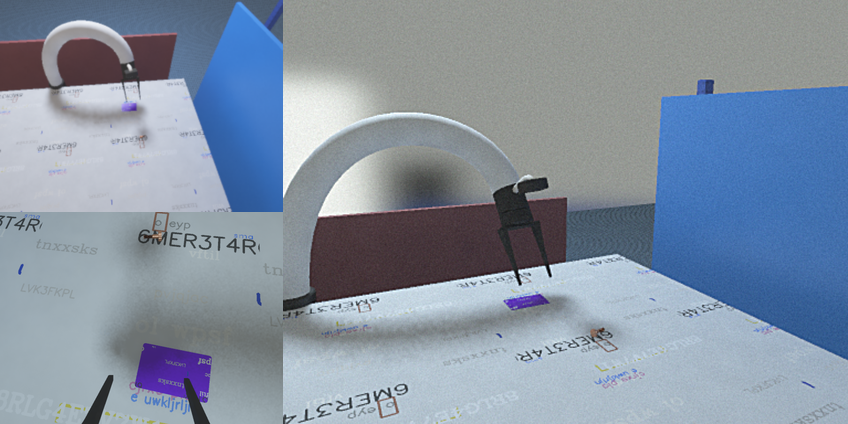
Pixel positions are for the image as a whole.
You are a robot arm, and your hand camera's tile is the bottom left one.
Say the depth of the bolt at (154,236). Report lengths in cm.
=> Roughly 27.1 centimeters.
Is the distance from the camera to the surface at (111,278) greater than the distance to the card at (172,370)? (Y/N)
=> Y
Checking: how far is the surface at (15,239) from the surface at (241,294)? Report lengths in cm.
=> My estimate is 36.0 centimeters.
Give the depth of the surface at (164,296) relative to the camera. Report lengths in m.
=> Depth: 0.250 meters.
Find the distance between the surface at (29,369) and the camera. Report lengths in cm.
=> It's roughly 23.1 centimeters from the lens.
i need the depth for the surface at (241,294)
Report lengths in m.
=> About 0.243 meters.
